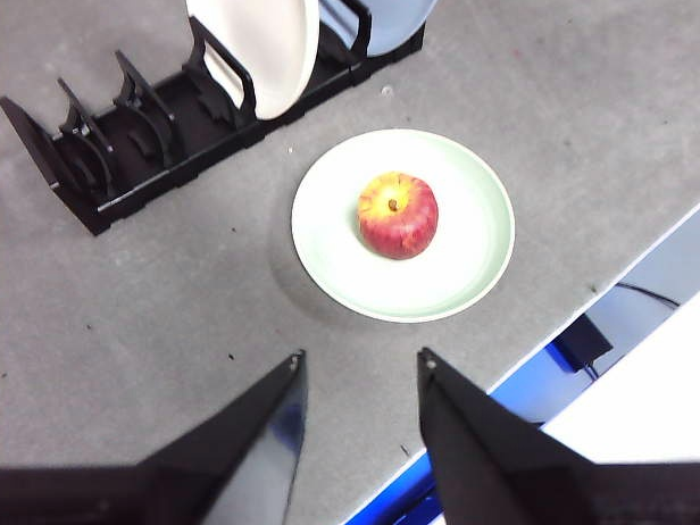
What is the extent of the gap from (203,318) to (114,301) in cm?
8.1

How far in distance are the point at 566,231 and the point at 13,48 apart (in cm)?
62.9

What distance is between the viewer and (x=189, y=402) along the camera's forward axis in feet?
1.371

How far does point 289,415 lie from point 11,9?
0.722 metres

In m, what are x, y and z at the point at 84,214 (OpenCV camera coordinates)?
(-0.230, -0.042, 0.457)

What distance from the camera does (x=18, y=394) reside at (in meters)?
0.422

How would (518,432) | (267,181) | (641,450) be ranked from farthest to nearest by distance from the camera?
(267,181) → (641,450) → (518,432)

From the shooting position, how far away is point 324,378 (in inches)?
16.73

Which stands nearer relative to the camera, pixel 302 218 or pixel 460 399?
pixel 460 399

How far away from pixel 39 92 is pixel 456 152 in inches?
17.44

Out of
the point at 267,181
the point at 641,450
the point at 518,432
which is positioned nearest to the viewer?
the point at 518,432

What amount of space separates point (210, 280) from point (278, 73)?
0.674ft

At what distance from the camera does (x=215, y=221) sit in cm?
49.1

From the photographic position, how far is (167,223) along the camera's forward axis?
1.608 feet

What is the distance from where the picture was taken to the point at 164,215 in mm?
494

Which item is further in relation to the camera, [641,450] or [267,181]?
[267,181]

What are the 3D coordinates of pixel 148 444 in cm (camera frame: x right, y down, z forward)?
(-15.6, 14.1, 40.5)

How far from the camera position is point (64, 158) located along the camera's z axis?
1.620 ft

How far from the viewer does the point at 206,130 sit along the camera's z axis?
0.528 metres

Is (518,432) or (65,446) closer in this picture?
(518,432)

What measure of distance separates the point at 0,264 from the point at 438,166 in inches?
16.18

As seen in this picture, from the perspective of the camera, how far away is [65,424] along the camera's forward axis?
41.2cm

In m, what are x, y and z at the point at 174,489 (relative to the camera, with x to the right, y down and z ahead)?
(-0.021, 0.027, 0.062)
